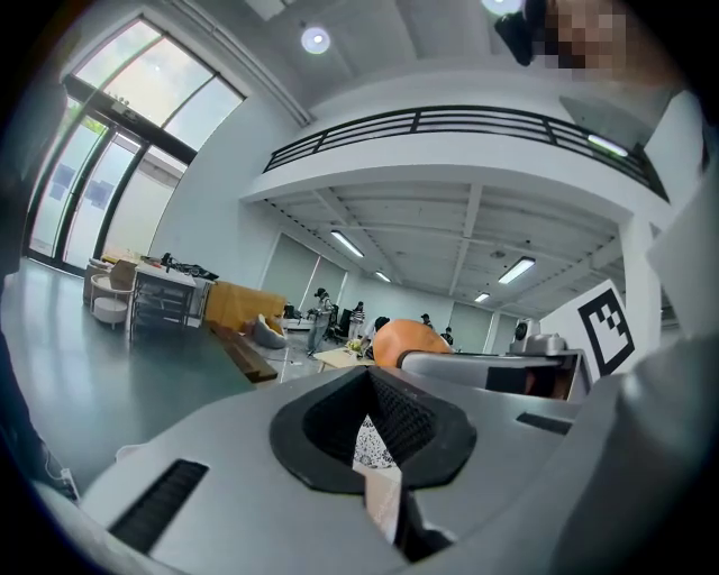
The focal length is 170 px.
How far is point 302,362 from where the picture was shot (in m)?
2.943

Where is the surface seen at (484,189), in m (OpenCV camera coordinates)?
(1.202, -0.952, 1.321)

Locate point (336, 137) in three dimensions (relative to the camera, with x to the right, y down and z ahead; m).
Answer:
(-0.379, -2.176, 2.002)

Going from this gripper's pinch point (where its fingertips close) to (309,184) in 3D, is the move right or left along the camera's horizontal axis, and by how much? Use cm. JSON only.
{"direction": "left", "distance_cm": 63.9}

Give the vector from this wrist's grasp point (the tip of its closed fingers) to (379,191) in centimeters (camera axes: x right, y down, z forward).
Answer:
(20.5, -125.4, 187.6)

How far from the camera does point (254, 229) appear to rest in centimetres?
311.2

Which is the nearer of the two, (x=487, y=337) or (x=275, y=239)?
(x=275, y=239)

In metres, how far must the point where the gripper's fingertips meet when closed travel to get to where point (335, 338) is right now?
5.344

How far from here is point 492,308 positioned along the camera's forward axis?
4450 mm

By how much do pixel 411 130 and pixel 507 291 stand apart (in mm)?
4187

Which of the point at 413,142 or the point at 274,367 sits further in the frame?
the point at 274,367

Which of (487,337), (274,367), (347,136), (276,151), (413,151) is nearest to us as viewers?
(413,151)

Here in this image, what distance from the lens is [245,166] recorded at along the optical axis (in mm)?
2499

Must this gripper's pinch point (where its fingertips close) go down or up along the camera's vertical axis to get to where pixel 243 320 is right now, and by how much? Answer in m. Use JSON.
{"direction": "down", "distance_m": 0.705}

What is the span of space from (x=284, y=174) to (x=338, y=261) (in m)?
3.677

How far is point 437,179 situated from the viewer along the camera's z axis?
3.861ft

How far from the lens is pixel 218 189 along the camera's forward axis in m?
2.254

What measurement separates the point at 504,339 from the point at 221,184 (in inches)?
317.04

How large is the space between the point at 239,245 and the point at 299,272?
5.929ft

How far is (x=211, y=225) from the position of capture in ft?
7.744

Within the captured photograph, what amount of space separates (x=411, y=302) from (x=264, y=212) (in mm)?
4501

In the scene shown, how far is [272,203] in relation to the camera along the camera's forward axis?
3.196 meters

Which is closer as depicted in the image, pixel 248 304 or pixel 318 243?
pixel 248 304

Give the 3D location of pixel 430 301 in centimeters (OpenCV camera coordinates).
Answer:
(202.3, 46.5, 479.8)

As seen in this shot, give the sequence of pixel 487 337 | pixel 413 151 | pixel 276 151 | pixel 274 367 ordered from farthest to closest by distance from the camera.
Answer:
1. pixel 487 337
2. pixel 276 151
3. pixel 274 367
4. pixel 413 151

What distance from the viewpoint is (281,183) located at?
76.97 inches

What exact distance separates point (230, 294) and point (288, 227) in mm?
2017
